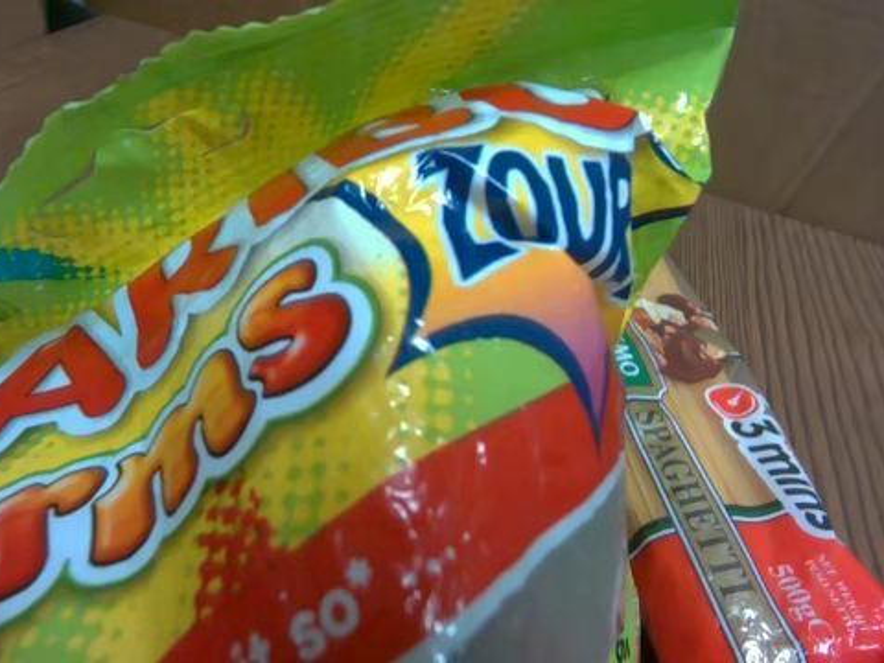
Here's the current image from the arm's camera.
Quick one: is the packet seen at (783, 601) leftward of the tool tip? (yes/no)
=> No.
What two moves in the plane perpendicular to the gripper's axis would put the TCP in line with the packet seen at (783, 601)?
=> Right by 0.114 m, then down by 0.071 m.
